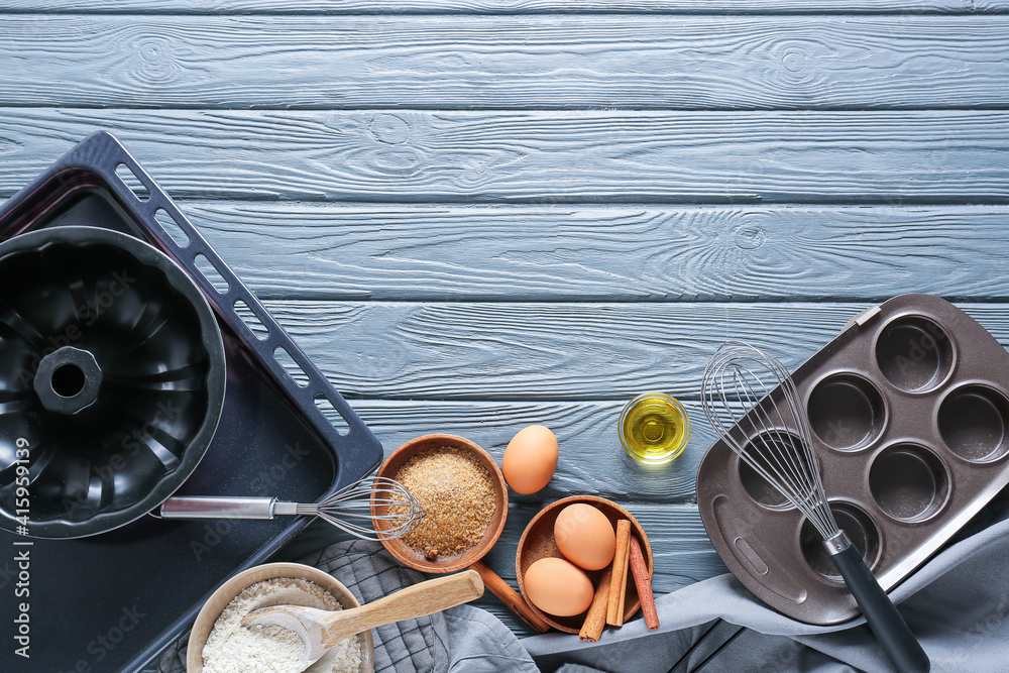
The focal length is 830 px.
How wide must the gripper open to fit around the small glass bowl of oil at x=654, y=428? Tell me briefly. 0.063 meters wide.
How wide must the gripper open to fit around the wooden bowl of brown sugar at x=450, y=500? Tell me briefly. 0.110 meters wide.
How wide must the gripper open to fit around the cinnamon stick at x=620, y=574? Tell me briefly. 0.011 meters wide.
How wide must the gripper open to fit around the wooden bowl with eggs at x=549, y=549? Tell me briefly. 0.115 meters wide.
How wide must the gripper open to fit around the whisk wire loop at x=766, y=426? Tell me briefly. 0.066 meters wide.
From this vantage point, how far off is the cinnamon stick at x=620, y=574? Tell me briefly. About 0.675 meters from the camera.
Tell me which is bigger: the cinnamon stick at x=620, y=574 or the whisk wire loop at x=766, y=426. Tell me briefly. my pick is the whisk wire loop
